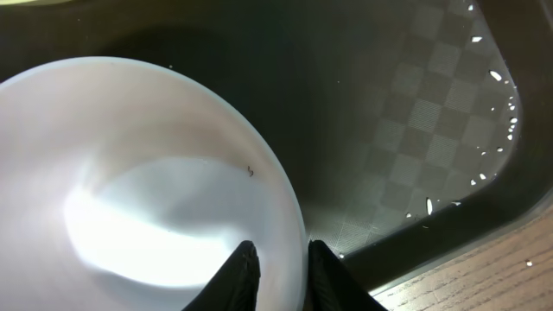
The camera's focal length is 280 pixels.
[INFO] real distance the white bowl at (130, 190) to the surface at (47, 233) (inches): 1.3
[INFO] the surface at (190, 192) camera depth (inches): 4.3
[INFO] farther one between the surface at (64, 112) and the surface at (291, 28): surface at (291, 28)
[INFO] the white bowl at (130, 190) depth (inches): 4.4
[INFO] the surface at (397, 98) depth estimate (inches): 4.6
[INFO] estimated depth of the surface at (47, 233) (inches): 4.1
